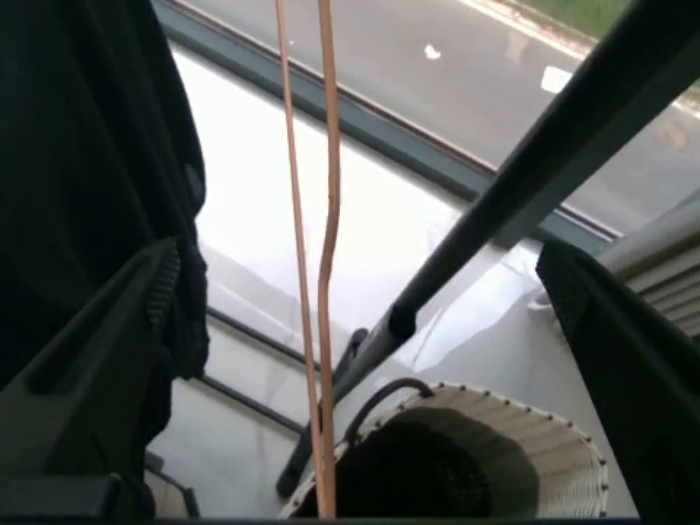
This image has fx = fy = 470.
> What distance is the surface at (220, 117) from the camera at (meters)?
1.41 meters.
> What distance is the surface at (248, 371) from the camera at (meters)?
1.17 meters.
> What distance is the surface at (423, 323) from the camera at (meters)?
1.27 meters.
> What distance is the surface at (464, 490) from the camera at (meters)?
1.01 meters.
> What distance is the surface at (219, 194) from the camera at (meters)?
1.31 meters.
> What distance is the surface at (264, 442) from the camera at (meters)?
1.12 meters.
